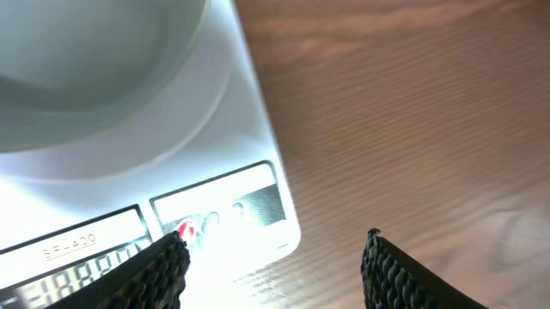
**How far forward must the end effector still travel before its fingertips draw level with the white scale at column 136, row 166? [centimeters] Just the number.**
4.2

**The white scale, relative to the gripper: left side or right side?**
left

